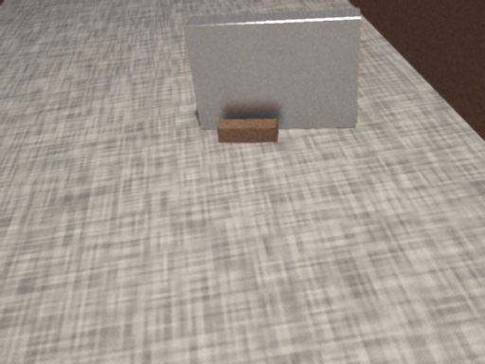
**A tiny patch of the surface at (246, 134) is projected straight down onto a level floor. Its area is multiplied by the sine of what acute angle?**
approximately 0 deg

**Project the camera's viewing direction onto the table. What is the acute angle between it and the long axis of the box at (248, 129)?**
approximately 78 deg

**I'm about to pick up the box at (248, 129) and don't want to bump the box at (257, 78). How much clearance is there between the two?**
approximately 0.8 cm

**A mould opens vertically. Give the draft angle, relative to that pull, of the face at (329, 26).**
approximately 0 deg

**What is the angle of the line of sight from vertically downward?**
approximately 53 deg

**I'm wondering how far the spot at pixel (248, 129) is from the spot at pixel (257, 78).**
approximately 4.6 cm

